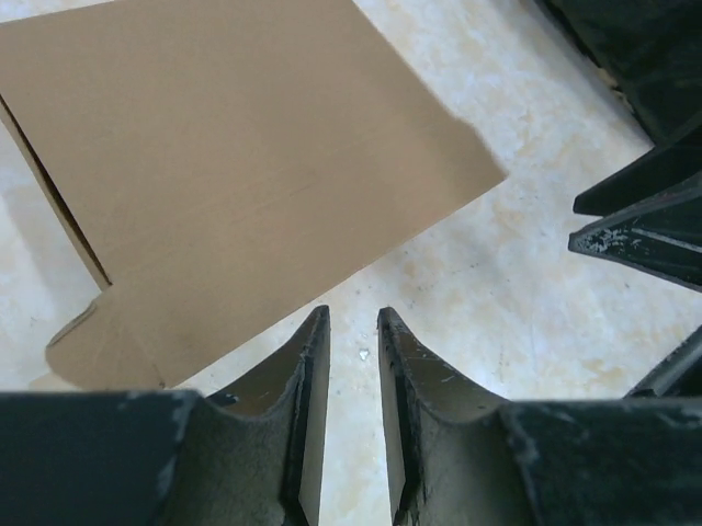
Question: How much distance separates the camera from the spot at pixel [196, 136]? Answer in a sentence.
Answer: Seen from the camera, the spot at pixel [196, 136] lies at a depth of 25.8 centimeters.

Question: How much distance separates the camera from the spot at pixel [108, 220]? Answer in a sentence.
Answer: Seen from the camera, the spot at pixel [108, 220] lies at a depth of 23.0 centimeters.

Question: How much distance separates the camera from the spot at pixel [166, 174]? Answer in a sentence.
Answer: Seen from the camera, the spot at pixel [166, 174] lies at a depth of 24.5 centimeters.

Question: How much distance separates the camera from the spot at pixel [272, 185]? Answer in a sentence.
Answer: Seen from the camera, the spot at pixel [272, 185] lies at a depth of 25.8 centimeters.

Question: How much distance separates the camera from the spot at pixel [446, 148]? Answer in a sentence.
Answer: Seen from the camera, the spot at pixel [446, 148] lies at a depth of 30.2 centimeters.

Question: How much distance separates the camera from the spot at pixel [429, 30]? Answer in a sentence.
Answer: Seen from the camera, the spot at pixel [429, 30] lies at a depth of 45.9 centimeters.

